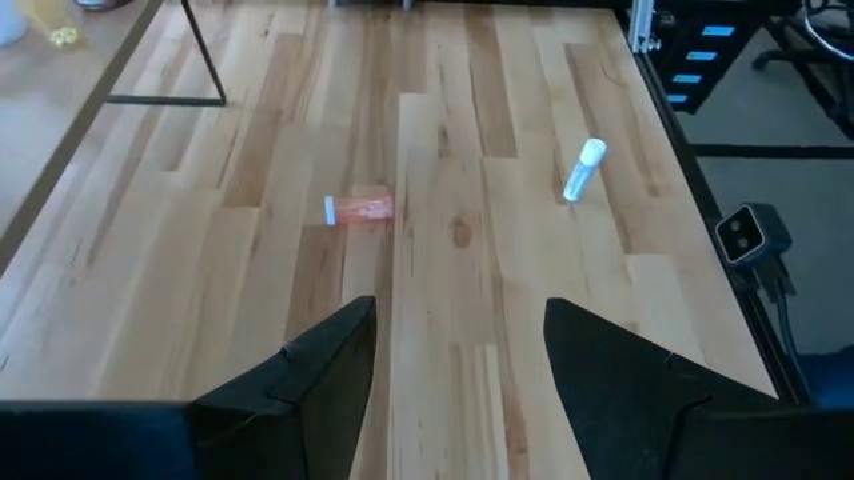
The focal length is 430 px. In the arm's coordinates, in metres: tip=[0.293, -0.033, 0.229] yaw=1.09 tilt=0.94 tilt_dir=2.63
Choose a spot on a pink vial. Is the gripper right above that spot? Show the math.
Pink vial: at (371, 207)
Spot straight below the gripper: (430, 456)
Error right in the image ≈ -0.059 m
Error up in the image ≈ 0.223 m
Image right, in the arm's axes = (cos(yaw), sin(yaw)) = (cos(1.09), sin(1.09)) = (0.462, 0.887)
Image up, in the arm's axes = (-sin(yaw), cos(yaw)) = (-0.887, 0.462)
Move = error right × image right + error up × image up = -0.059 × (0.462, 0.887) + 0.223 × (-0.887, 0.462) = (-0.225, 0.051) m
Target = tip + move = (0.293, -0.033) + (-0.225, 0.051) = (0.068, 0.018) m
Length of the move = √((-0.225)² + 0.051²) = 0.231 m
Lined up (within 0.02 m)? 0.231 ≥ 0.02, so no
